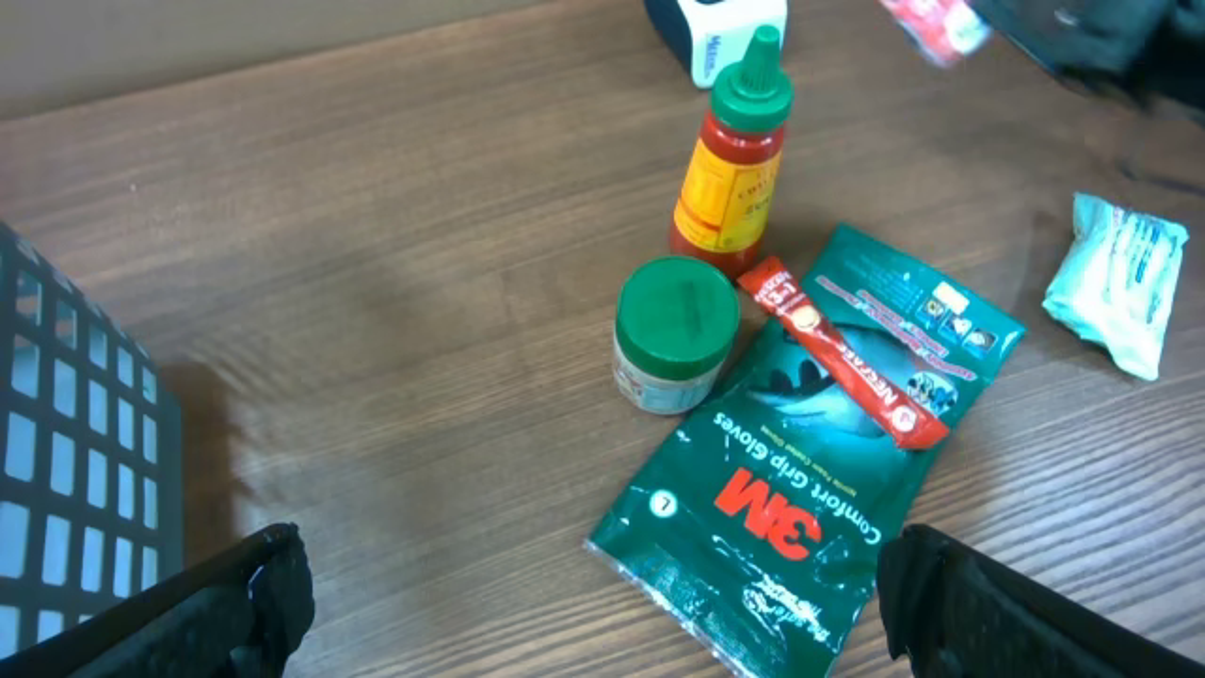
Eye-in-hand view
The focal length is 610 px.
- grip width for the green lid at x=680, y=309: 0.064 m
- depth at the green pouch at x=750, y=520: 0.344 m
